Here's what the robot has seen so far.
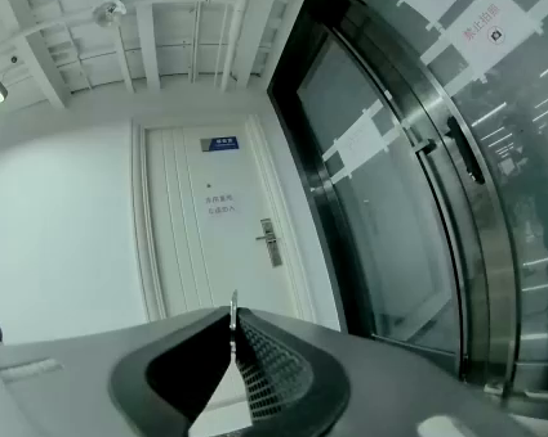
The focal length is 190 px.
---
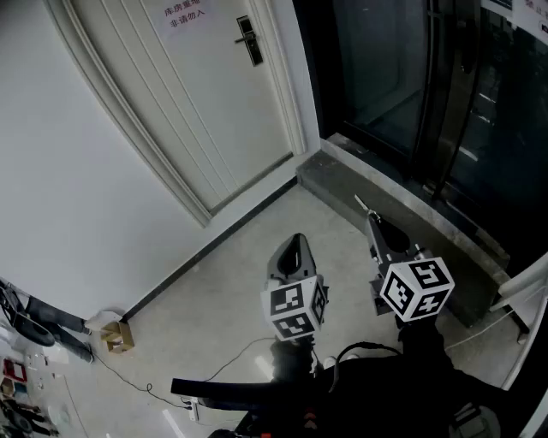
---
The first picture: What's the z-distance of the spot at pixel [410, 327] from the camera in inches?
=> 36.9 inches
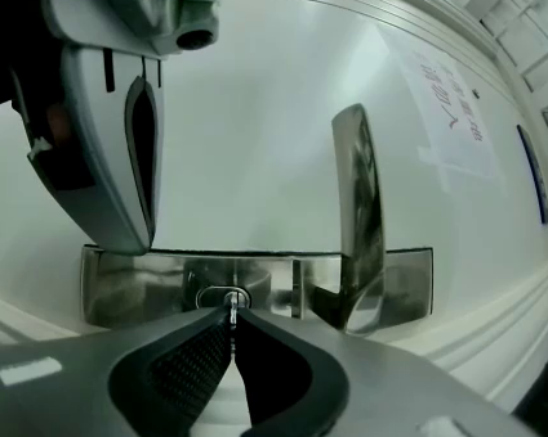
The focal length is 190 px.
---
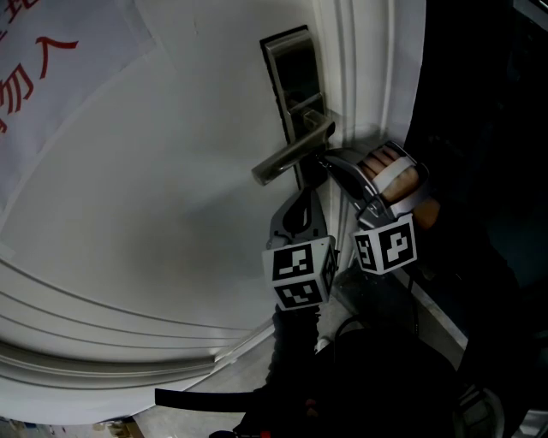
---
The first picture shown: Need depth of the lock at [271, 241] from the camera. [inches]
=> 52.4 inches
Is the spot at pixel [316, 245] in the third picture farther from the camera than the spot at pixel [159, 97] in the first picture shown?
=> No
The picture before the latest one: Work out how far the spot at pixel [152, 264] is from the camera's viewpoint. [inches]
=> 5.0 inches
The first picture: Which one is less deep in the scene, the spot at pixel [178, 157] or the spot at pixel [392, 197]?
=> The spot at pixel [392, 197]
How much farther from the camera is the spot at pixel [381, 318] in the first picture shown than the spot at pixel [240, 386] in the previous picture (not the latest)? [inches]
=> 40.8 inches
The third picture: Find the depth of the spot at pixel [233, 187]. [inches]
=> 6.1 inches
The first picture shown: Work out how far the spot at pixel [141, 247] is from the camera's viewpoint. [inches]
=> 39.2 inches
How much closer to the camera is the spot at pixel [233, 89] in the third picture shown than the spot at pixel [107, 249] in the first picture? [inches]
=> 29.0 inches
